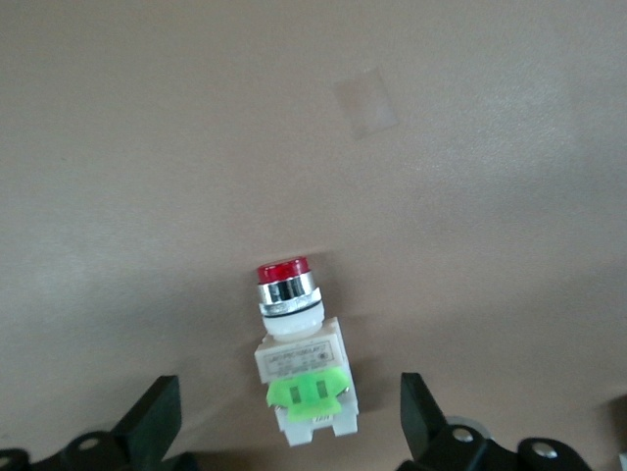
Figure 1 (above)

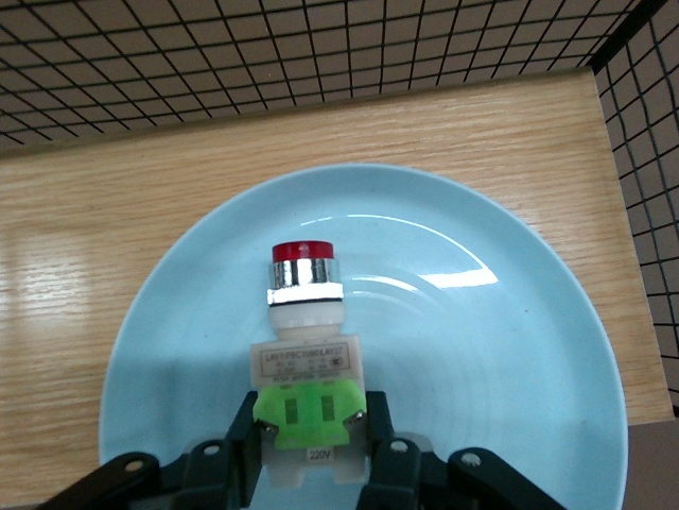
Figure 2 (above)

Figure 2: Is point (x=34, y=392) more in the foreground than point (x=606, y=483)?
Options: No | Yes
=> No
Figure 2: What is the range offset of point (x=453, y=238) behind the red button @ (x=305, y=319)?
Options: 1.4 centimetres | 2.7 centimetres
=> 2.7 centimetres
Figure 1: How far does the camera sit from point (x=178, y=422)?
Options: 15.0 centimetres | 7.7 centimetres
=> 15.0 centimetres
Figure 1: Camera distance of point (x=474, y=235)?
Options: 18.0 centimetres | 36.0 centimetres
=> 18.0 centimetres
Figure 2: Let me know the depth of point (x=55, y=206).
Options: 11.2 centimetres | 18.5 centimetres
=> 18.5 centimetres
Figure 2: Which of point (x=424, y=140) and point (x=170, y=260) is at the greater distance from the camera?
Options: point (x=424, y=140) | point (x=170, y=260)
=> point (x=424, y=140)
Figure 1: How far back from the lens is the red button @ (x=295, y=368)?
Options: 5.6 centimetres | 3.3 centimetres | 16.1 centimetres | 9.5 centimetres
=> 16.1 centimetres
